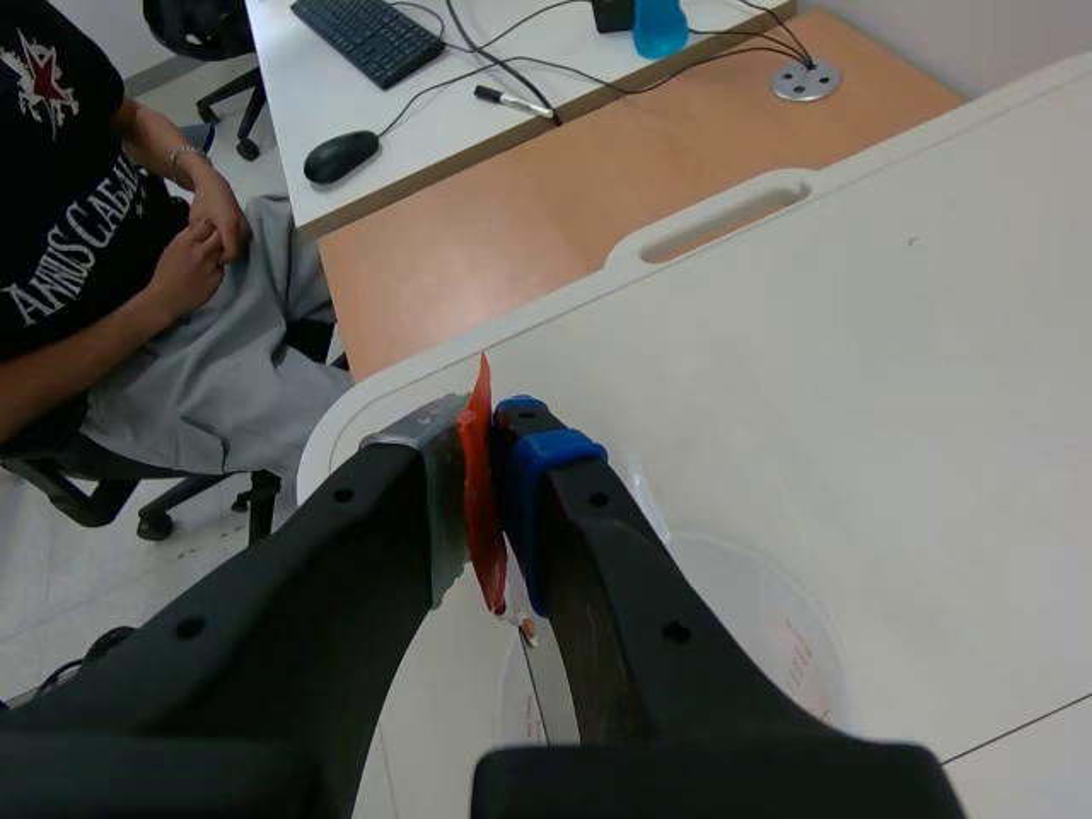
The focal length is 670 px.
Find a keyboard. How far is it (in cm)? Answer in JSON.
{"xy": [369, 33], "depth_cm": 102.7}
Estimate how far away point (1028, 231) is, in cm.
33.2
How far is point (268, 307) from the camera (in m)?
1.019
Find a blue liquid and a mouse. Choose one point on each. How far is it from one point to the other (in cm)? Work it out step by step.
Blue liquid: pixel (661, 33), depth ≈ 83.3 cm
Mouse: pixel (347, 152), depth ≈ 85.6 cm
Gap in the image plane ≈ 42.6 cm
Depth gap = 85.6 - 83.3 = 2.3 cm
Straight-line distance = √(gap in the image plane² + depth gap²) = √(42.6² + 2.3²) = 42.7 cm
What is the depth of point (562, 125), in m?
0.825
